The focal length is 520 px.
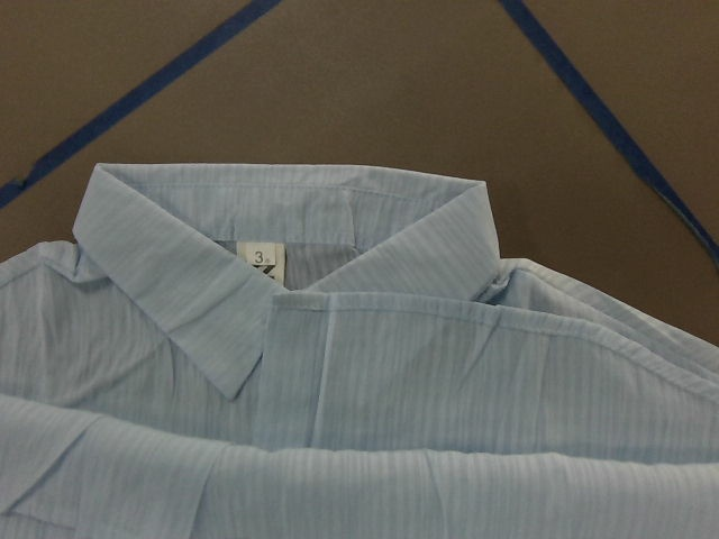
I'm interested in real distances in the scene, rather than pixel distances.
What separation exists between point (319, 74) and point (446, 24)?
2.85 inches

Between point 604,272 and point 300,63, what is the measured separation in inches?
7.54

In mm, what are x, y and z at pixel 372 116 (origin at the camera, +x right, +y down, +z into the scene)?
(6, -80, 273)

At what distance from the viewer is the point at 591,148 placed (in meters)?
0.27

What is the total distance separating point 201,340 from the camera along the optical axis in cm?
26.5

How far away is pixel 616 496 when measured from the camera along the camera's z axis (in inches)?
9.53

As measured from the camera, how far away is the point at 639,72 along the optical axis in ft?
0.88

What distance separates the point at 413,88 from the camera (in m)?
0.27

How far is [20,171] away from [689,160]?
1.147 feet

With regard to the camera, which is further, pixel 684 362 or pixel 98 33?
pixel 98 33

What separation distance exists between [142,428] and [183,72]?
187mm

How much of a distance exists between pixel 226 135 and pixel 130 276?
8.9 cm

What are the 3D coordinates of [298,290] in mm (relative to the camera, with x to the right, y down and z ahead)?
(-32, 11, 266)

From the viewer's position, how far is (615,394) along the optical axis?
10.05 inches

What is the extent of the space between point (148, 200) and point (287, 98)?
9.0cm

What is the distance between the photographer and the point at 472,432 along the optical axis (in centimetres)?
25.8

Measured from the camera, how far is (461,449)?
258 mm

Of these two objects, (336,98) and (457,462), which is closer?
(457,462)

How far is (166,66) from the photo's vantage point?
0.916 feet

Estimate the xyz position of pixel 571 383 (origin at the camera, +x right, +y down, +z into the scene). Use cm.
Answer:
(10.4, 5.7, 25.7)
